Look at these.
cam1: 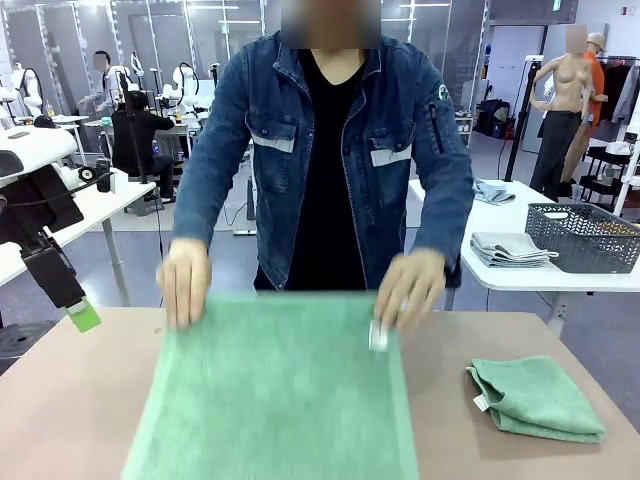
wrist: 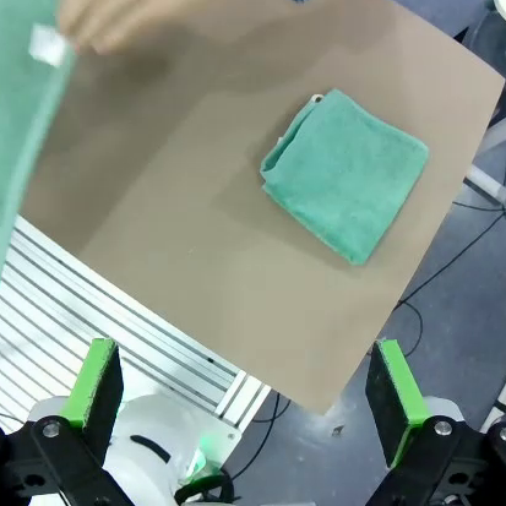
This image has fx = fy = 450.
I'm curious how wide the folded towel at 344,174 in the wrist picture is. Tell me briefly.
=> 18.0 cm
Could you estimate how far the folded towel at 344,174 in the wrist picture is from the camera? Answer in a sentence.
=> The camera is 57.0 cm from the folded towel at 344,174 in the wrist picture.
